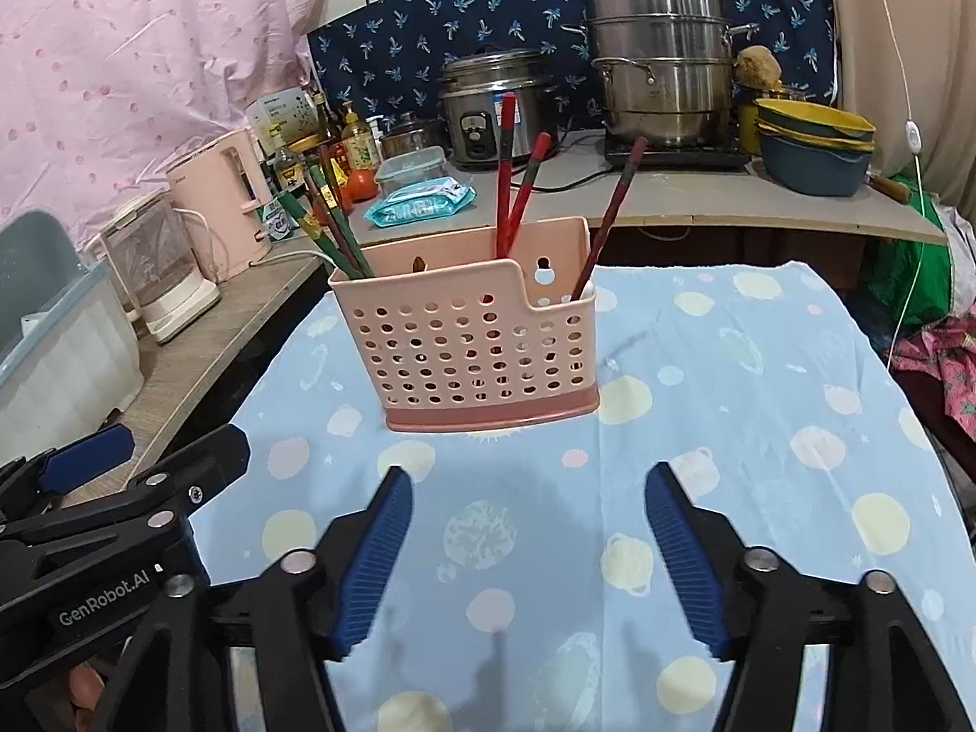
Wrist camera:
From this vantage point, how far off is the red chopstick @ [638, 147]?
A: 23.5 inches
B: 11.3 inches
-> B
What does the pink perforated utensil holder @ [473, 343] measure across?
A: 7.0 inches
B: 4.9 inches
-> A
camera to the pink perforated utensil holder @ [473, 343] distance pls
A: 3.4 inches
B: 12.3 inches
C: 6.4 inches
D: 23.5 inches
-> B
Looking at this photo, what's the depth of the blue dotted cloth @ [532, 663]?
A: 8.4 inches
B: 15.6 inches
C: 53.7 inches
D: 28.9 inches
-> A
